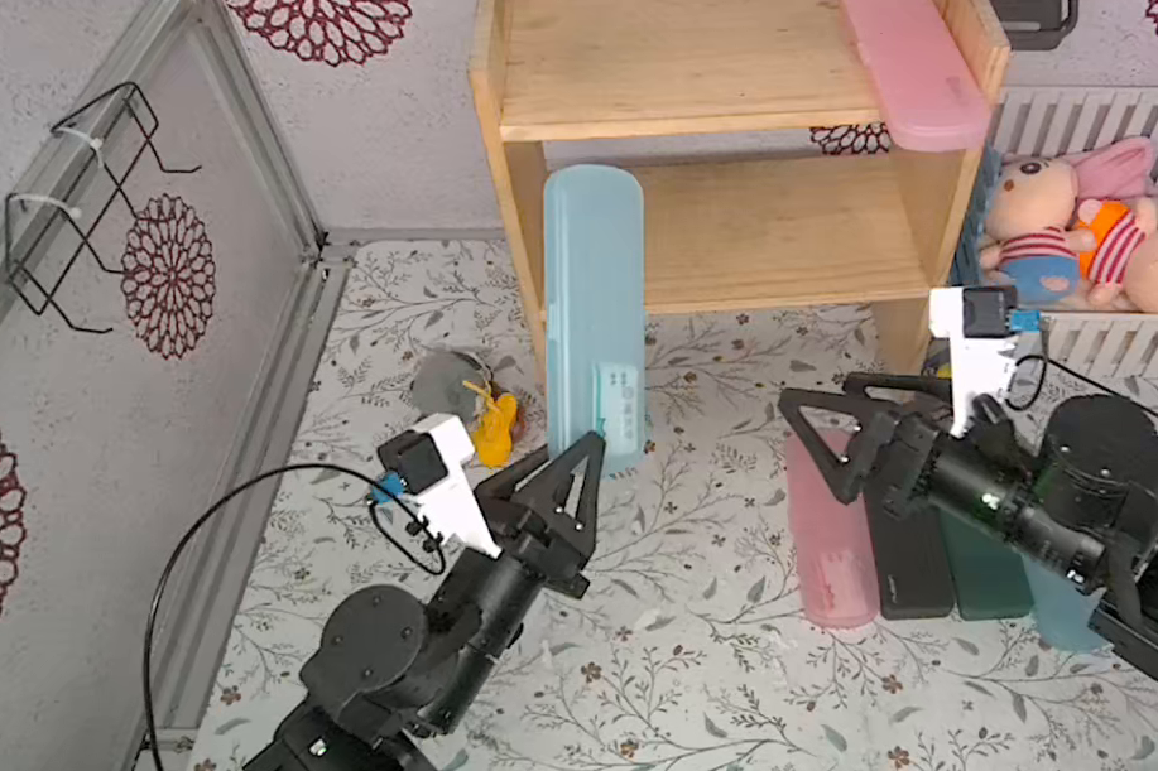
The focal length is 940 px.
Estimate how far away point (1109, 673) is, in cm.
87.8
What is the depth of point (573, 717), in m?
0.852
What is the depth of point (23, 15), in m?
0.765
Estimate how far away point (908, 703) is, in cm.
86.0
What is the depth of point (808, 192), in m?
0.978
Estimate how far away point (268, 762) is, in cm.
53.6
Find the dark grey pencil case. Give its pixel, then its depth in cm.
(912, 540), 94.3 cm
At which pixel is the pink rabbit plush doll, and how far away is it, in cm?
(1036, 202), 107.0 cm
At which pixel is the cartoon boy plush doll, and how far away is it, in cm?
(1127, 256), 105.4 cm
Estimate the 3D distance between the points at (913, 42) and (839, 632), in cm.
54.4
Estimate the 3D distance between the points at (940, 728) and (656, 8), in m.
0.692
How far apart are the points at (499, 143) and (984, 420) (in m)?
0.412
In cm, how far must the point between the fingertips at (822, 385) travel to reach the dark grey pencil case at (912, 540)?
37.2
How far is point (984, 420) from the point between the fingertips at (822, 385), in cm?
10.9
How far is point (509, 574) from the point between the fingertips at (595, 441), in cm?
11.1
